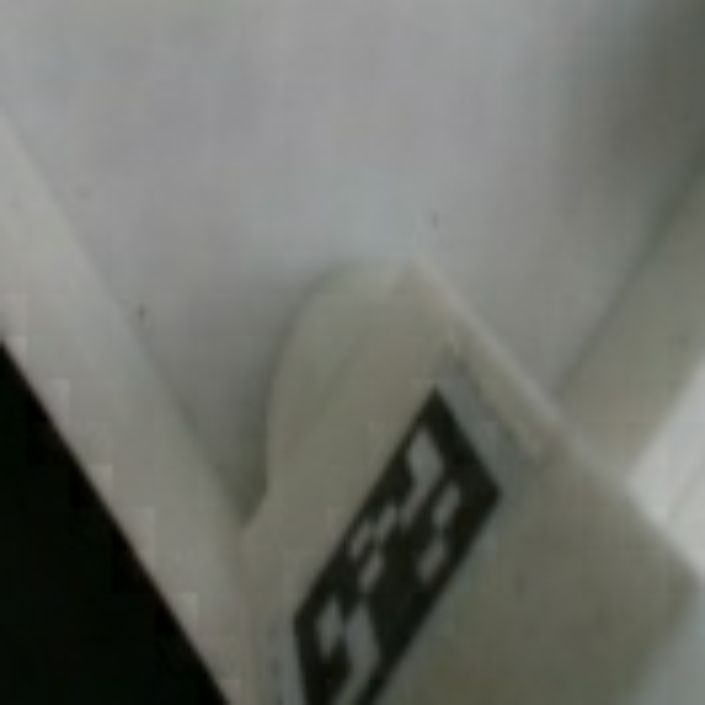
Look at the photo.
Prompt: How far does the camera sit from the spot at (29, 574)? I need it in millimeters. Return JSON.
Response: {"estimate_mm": 137}

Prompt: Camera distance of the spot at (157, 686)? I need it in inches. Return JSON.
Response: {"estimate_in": 5.6}

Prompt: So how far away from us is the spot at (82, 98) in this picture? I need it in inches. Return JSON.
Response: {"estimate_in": 5.1}

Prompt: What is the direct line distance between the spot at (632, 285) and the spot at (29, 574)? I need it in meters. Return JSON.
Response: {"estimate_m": 0.104}

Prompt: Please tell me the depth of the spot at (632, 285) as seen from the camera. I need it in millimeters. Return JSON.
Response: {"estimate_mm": 145}

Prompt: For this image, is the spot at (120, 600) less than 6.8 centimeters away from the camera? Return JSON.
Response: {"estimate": false}

